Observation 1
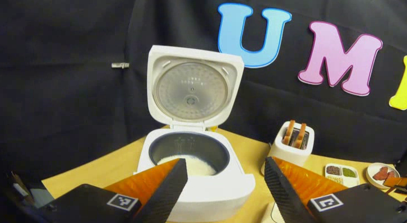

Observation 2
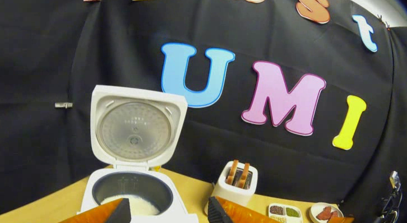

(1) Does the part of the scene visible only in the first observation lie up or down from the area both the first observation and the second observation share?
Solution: down
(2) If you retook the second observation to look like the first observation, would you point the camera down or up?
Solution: down
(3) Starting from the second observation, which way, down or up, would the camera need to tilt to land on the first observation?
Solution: down
